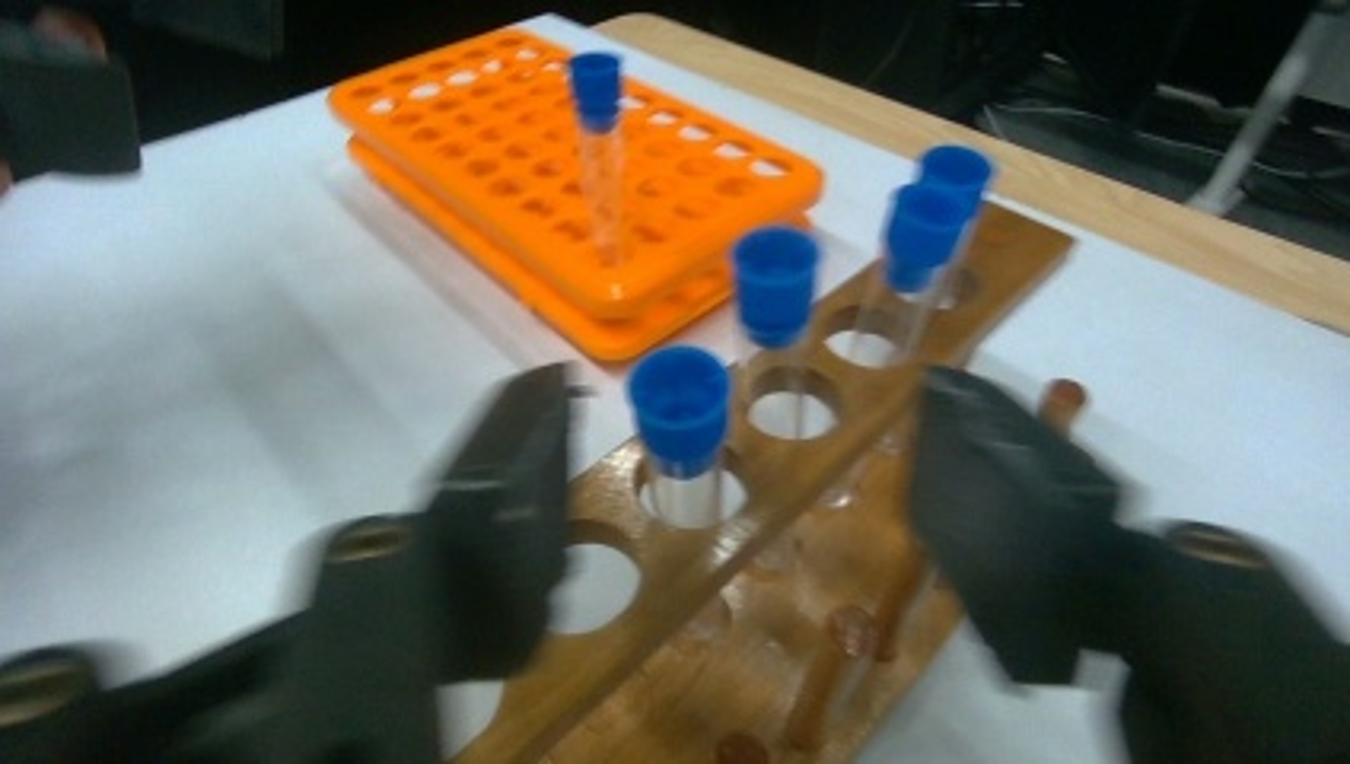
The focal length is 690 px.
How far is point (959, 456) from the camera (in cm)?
8.2
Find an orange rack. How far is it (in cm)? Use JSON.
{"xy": [463, 119], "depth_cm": 34.0}
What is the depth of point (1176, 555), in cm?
6.2
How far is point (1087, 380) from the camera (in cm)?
27.2
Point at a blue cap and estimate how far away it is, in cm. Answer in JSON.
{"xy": [676, 380], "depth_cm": 11.0}
